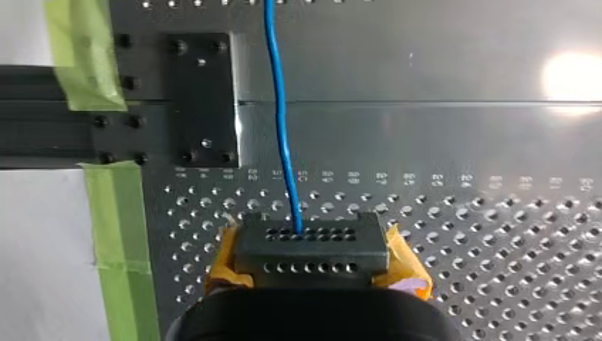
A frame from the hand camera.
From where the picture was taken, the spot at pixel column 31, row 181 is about 36.8cm away.
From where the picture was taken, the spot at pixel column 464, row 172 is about 30.9cm away.
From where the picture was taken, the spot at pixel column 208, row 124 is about 32.6cm away.
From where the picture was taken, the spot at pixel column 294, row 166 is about 32.8cm away.
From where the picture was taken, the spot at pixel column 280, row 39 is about 30.4cm away.
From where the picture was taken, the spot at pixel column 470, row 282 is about 33.0cm away.
